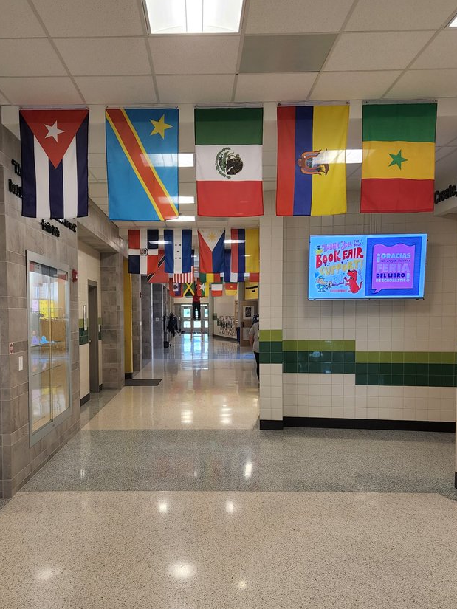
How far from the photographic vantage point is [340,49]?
13.0 feet

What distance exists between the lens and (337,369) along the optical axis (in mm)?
7844

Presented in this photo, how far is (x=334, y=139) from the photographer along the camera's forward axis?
461 centimetres

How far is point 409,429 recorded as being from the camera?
7703 millimetres

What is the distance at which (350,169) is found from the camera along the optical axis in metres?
6.76

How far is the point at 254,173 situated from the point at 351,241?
3.35 meters

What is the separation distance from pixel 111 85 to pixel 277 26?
4.81 ft

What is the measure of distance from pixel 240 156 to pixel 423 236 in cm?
376

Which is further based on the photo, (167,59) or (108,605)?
(167,59)

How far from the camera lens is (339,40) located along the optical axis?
152 inches

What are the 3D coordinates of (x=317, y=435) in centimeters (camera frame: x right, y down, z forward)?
(124, 186, 732)

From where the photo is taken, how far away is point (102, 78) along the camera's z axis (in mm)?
4251

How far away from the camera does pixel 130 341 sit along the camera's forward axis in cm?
1402

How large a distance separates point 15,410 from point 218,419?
404 cm

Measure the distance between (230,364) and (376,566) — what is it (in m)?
12.9

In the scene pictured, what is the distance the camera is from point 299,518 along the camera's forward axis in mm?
4239

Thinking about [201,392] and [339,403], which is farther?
[201,392]

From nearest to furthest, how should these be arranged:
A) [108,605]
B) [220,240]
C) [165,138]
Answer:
[108,605] < [165,138] < [220,240]

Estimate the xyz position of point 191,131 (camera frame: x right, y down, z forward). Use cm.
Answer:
(-37, -169, 531)

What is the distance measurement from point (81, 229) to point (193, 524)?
5.41 metres

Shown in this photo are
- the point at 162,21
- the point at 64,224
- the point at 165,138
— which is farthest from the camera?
the point at 64,224

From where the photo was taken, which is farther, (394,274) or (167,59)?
(394,274)

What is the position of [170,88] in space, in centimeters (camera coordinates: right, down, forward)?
(-49, -176, 446)
